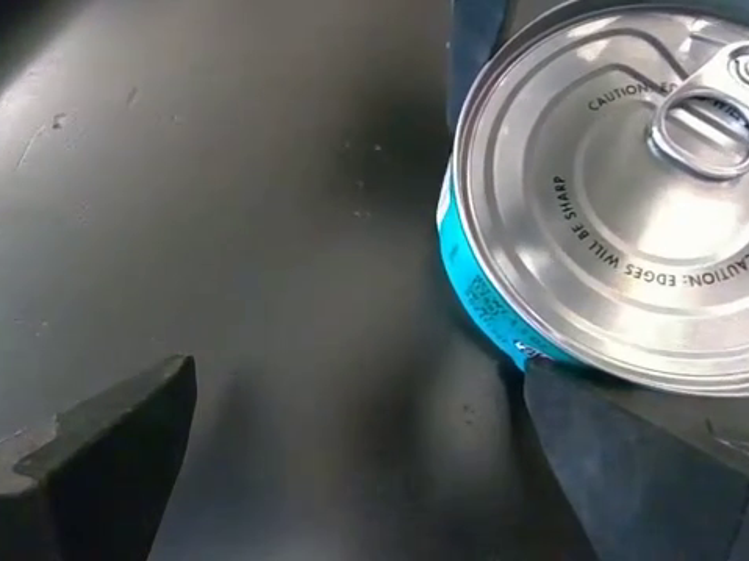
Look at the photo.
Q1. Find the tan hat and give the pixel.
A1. I can't find the tan hat in this picture.

